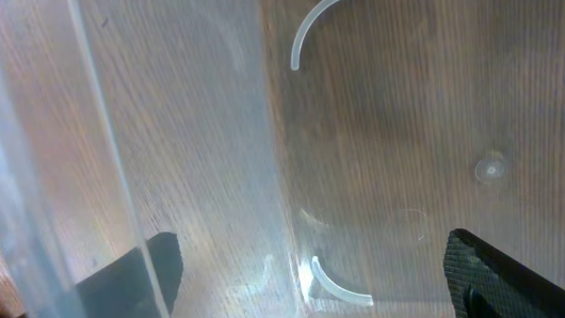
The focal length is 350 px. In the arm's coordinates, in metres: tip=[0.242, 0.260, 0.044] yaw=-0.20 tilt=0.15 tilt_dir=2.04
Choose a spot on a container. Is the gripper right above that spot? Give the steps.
Container: pixel (186, 94)
Where the gripper would land: (325, 161)
Gap right in the image ≈ -0.058 m
Gap up in the image ≈ 0.028 m
Image right, in the arm's axes = (cos(yaw), sin(yaw)) = (cos(-0.20), sin(-0.20)) = (0.980, -0.199)
Image up, in the arm's axes = (-sin(yaw), cos(yaw)) = (0.199, 0.980)
Move = gap right × image right + gap up × image up = -0.058 × (0.980, -0.199) + 0.028 × (0.199, 0.980) = (-0.051, 0.039) m
Target = tip + move = (0.242, 0.260) + (-0.051, 0.039) = (0.191, 0.299) m
Length of the move = √((-0.051)² + 0.039²) = 0.064 m
Lined up (within 0.02 m)? 0.064 ≥ 0.02, so no
